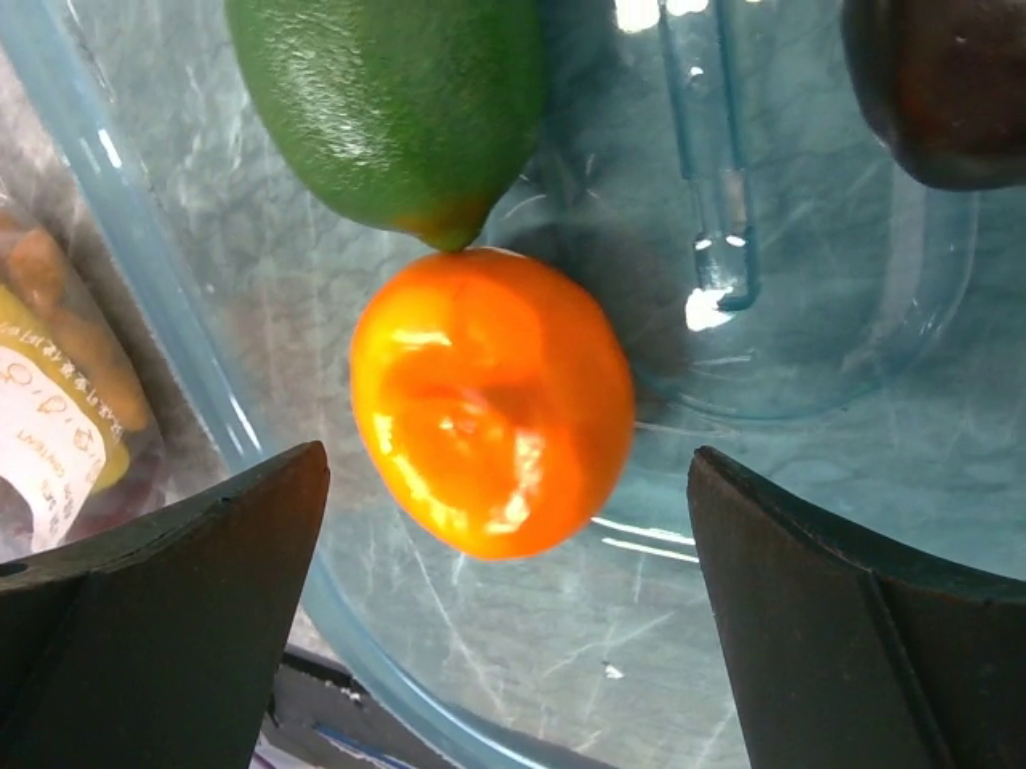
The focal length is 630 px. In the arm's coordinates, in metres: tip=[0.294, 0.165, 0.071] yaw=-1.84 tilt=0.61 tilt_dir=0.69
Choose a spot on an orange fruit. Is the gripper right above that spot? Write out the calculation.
Orange fruit: at (492, 396)
Spot straight below the gripper: (503, 459)
Error right in the picture ~ -0.003 m
Error up in the picture ~ 0.015 m
Picture right, in the arm's axes = (cos(yaw), sin(yaw)) = (cos(-1.84), sin(-1.84)) = (-0.266, -0.964)
Picture up, in the arm's axes = (-sin(yaw), cos(yaw)) = (0.964, -0.266)
Move = error right * picture right + error up * picture up = -0.003 * (-0.266, -0.964) + 0.015 * (0.964, -0.266) = (0.015, -0.001) m
Target = tip + move = (0.294, 0.165) + (0.015, -0.001) = (0.309, 0.164) m
Length of the move = sqrt(0.015**2 + (-0.001)**2) = 0.015 m
Lined up (within 0.02 m)? 0.015 < 0.02, so yes
